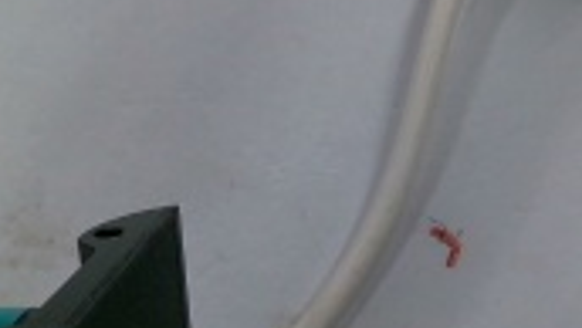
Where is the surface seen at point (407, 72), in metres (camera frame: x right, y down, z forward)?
(0.031, -0.023, 0.192)

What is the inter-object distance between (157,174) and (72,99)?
0.093 feet

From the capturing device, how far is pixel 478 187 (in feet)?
0.615

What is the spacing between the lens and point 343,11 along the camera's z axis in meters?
0.195

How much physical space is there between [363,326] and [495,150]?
5.7cm

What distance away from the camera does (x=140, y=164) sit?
0.637ft

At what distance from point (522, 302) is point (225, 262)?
0.255ft

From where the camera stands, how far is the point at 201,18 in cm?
19.7

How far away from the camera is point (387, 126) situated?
19.1 cm

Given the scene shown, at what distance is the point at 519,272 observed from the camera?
0.604 feet

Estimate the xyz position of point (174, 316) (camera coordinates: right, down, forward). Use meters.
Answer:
(-0.017, 0.023, 0.109)

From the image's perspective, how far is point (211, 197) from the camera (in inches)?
7.55

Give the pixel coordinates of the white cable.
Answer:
(373,245)

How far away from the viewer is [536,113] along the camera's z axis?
0.619 ft

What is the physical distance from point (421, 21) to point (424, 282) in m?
0.068
